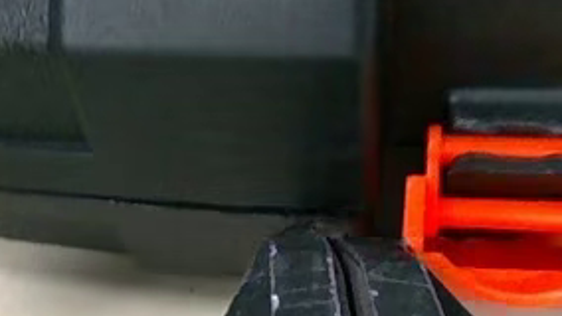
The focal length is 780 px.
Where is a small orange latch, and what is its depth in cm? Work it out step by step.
Location: (525, 251)
Opposite edges: (523, 305), (527, 139)
Apparent size = sqrt((527 - 523)**2 + (305 - 139)**2) = 166 px
Physical size ~ 2.0 cm
Depth = focal length * physical size / apparent size = 780 * 2.0 / 166 = 9.4 cm
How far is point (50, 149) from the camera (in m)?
0.110
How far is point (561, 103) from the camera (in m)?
0.094
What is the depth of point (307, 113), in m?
0.094
